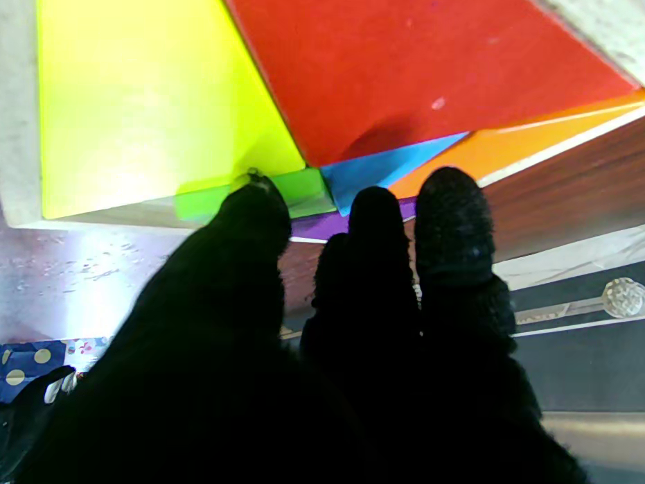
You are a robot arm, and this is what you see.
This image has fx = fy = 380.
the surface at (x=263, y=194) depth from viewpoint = 106 mm
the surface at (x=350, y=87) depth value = 82 mm
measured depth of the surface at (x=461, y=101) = 96 mm
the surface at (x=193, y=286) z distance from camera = 75 mm
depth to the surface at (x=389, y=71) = 80 mm
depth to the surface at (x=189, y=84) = 76 mm
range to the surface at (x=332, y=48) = 71 mm
